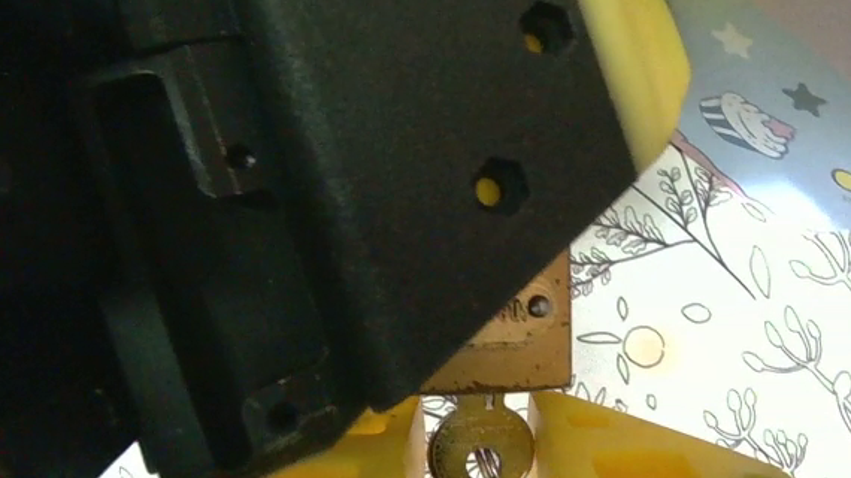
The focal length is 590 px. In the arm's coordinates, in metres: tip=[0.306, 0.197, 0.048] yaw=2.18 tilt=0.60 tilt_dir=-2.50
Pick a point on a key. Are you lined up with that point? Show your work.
Key: pixel (478, 451)
Where the gripper would land if lowered vertically: (477, 421)
Offset right in the image ≈ 0.000 m
Offset up in the image ≈ -0.004 m
Image right, in the arm's axes = (cos(yaw), sin(yaw)) = (cos(2.18), sin(2.18)) = (-0.572, 0.820)
Image up, in the arm's axes = (-sin(yaw), cos(yaw)) = (-0.820, -0.572)
Move = offset right × image right + offset up × image up = 0.000 × (-0.572, 0.820) + (-0.004) × (-0.820, -0.572) = (0.003, 0.002) m
Target = tip + move = (0.306, 0.197) + (0.003, 0.002) = (0.309, 0.199) m
Distance to move = √(0.003² + 0.002²) = 0.004 m
Lined up (within 0.02 m)? 0.004 < 0.02, so yes
